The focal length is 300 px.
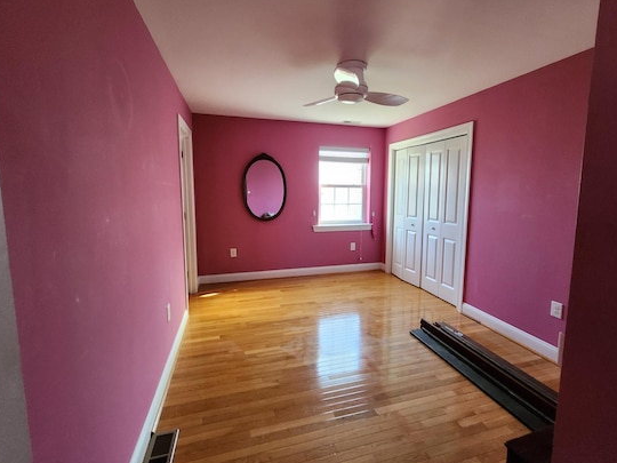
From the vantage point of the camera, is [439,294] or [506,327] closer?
[506,327]

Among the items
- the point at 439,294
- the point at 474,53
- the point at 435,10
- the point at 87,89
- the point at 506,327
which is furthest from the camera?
the point at 439,294

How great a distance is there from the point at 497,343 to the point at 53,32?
3433 mm

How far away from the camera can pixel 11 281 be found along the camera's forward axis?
0.69 m

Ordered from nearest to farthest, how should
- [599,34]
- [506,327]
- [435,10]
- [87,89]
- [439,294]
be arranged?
[599,34]
[87,89]
[435,10]
[506,327]
[439,294]

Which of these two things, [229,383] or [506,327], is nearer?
[229,383]

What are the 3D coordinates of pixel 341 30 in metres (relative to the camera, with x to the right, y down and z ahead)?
(0.21, -1.26, 1.84)

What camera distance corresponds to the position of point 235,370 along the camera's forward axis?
7.57ft

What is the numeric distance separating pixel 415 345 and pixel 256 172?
2.99 metres

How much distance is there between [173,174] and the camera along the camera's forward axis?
8.85 feet

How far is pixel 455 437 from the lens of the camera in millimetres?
1680

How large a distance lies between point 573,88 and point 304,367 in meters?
2.91

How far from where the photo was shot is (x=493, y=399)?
1969 mm

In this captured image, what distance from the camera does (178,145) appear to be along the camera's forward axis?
294 centimetres

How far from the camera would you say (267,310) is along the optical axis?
3395 millimetres

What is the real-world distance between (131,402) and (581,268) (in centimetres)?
186

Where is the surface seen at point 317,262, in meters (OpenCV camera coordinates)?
(0.14, 0.48, 4.78)

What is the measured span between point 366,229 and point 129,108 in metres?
3.90

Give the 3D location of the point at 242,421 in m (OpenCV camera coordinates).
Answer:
(-0.38, 1.12, 1.82)

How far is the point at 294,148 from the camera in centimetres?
440

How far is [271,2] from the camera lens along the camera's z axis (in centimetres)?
159

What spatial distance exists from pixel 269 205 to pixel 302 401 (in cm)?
293

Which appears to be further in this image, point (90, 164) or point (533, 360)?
point (533, 360)
